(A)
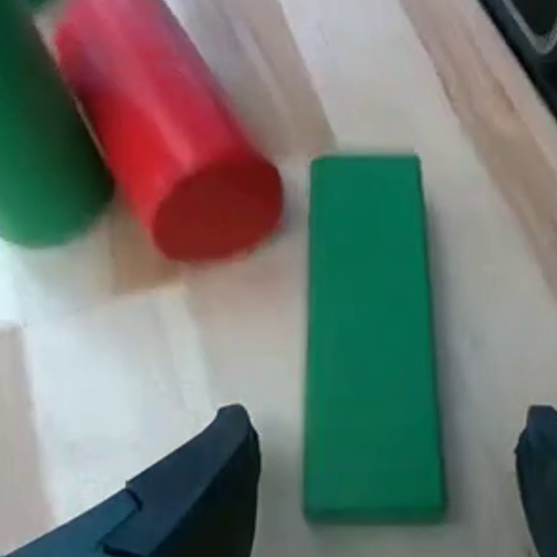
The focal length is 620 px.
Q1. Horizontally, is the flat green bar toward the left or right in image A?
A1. Right

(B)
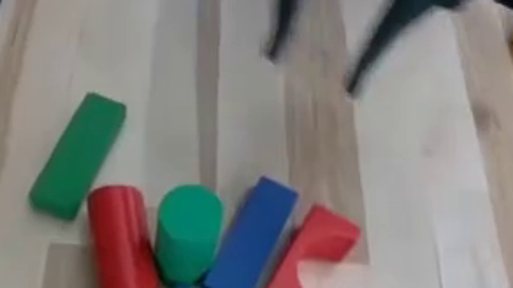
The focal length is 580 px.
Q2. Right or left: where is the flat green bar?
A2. Left

